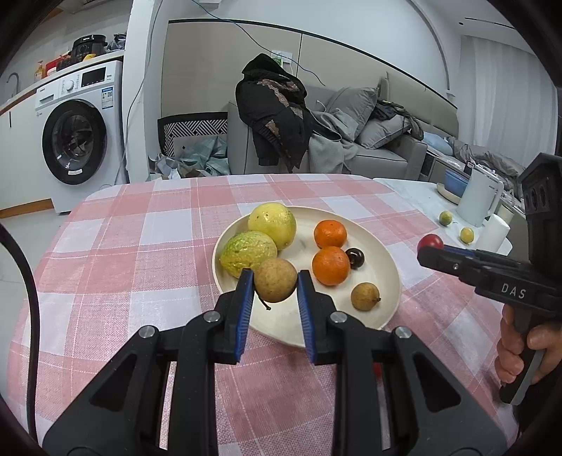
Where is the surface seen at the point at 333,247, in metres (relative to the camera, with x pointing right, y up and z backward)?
(0.059, -0.028, -0.214)

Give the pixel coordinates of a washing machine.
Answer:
(76, 140)

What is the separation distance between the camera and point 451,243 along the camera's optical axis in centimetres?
31.0

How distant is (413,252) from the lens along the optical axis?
11.04 inches

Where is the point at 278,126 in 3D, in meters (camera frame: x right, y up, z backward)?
(0.009, 0.381, -0.818)

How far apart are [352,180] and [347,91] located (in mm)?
1184

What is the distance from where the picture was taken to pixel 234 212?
0.322 metres

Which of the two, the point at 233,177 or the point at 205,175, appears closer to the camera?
the point at 233,177

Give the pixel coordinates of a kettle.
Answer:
[478, 198]

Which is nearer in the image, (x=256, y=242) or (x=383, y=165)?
(x=256, y=242)

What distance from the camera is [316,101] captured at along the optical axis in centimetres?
154.1

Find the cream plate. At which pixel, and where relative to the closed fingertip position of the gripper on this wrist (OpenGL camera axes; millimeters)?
[388,256], offset (133, -8, -96)

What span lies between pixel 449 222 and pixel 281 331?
65.6 cm

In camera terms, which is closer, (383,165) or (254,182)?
(254,182)

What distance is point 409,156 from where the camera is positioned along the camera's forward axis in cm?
131.4

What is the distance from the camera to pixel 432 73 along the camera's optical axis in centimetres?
176.8

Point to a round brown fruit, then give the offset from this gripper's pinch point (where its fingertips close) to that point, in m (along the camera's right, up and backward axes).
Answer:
[275,285], offset (0.000, 0.000, 0.019)

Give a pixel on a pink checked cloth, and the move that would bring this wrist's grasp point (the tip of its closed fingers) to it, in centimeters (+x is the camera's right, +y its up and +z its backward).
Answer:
[116,253], offset (-20.0, -0.7, -8.5)

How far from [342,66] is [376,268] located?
1.966 m

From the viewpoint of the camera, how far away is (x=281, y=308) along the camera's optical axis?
0.187 meters

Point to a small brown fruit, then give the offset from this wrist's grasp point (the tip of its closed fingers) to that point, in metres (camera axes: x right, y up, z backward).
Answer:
(365,296), offset (0.084, -0.036, -0.048)

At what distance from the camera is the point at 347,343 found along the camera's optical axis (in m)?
0.061

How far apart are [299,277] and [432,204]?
0.828 m
